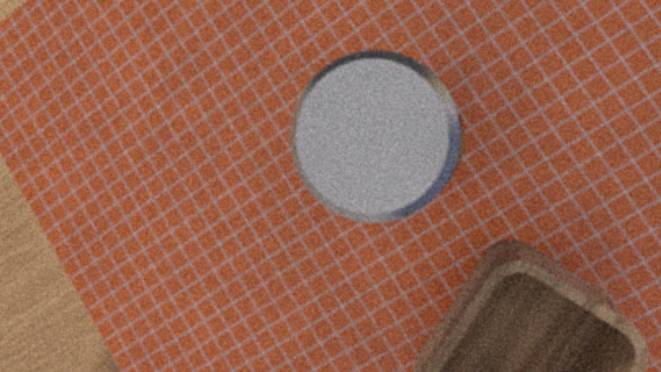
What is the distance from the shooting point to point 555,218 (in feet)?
1.018

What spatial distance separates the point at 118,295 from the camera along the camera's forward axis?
1.256 ft

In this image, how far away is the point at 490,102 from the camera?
0.315 metres

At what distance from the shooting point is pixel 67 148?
0.385 meters

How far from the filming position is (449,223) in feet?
1.066

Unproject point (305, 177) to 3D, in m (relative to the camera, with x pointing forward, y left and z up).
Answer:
(0.218, 0.010, 0.003)

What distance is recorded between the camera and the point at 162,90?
36.5 cm

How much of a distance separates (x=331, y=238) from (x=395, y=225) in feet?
0.131

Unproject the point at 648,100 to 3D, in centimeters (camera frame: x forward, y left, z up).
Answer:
(29.4, -16.9, 4.5)

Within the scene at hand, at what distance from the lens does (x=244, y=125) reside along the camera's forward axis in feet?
1.155

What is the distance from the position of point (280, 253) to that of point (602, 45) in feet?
0.721

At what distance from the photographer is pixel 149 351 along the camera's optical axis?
380mm
